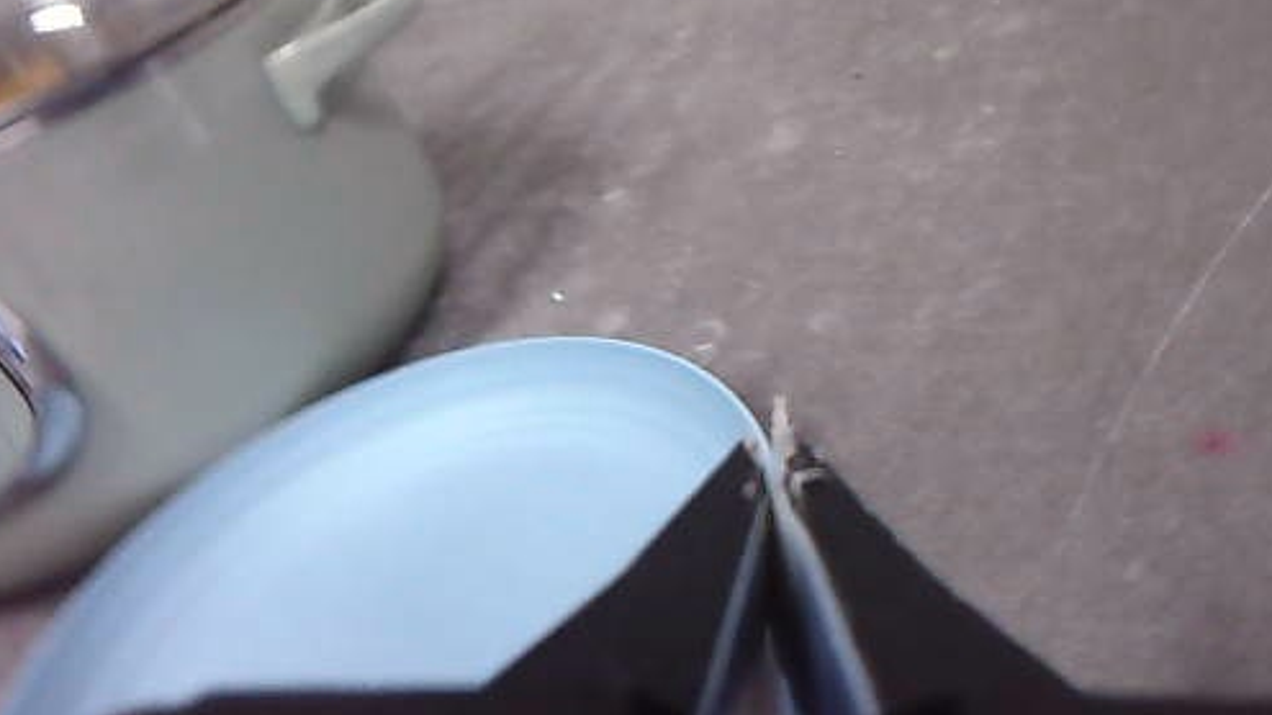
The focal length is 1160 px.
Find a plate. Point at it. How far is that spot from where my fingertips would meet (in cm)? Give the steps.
Where the fingertips would meet: pixel (772, 466), depth ≈ 13.4 cm
Plate: pixel (420, 523), depth ≈ 33.2 cm
Forward = object depth - fingertip depth = 33.2 - 13.4 = 19.8 cm
Right of the fingertips ≈ -10.1 cm
Down from the fingertips ≈ 5.4 cm
Distance = √(forward² + right² + down²) = √(19.8² + (-10.1)² + 5.4²) = 22.9 cm
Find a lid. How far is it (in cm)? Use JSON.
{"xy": [47, 14], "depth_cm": 46.4}
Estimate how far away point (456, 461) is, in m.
0.350
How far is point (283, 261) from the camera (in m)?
0.352
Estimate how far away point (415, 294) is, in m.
0.408
